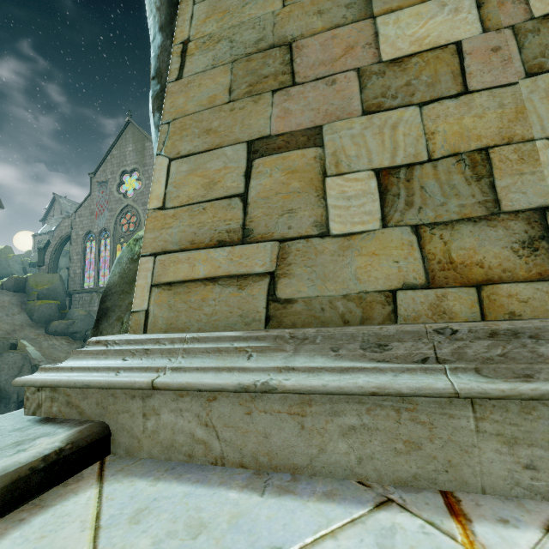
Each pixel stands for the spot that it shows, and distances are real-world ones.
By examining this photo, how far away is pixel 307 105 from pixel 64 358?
99.3 feet

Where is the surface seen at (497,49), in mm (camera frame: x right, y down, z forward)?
(1111, -1120, 1365)

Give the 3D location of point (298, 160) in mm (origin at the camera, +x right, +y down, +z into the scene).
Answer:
(134, -645, 1558)

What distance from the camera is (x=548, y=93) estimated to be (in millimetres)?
1258

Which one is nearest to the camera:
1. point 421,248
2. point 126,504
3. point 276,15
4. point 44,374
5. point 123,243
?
point 126,504

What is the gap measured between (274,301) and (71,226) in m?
40.8

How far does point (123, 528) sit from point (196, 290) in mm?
1016

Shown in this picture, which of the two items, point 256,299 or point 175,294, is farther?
point 175,294

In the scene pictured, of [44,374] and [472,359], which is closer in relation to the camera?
[472,359]

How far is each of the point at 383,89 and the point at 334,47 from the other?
45 cm

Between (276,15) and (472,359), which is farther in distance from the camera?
(276,15)

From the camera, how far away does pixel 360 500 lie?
0.83 metres

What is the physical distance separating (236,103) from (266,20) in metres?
0.64

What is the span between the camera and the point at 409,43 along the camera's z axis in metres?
1.51

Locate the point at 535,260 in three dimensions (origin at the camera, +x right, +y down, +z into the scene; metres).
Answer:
(1.08, -0.06, 1.14)

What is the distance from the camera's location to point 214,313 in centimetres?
151

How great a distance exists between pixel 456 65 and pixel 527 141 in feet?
1.78

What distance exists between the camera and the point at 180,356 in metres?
1.31

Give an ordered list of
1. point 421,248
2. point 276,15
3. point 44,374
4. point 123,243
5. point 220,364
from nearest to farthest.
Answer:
point 220,364, point 421,248, point 44,374, point 276,15, point 123,243

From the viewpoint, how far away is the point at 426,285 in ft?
4.06

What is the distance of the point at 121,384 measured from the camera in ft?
3.91

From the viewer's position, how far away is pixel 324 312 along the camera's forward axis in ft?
4.40

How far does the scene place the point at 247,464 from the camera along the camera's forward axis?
104cm
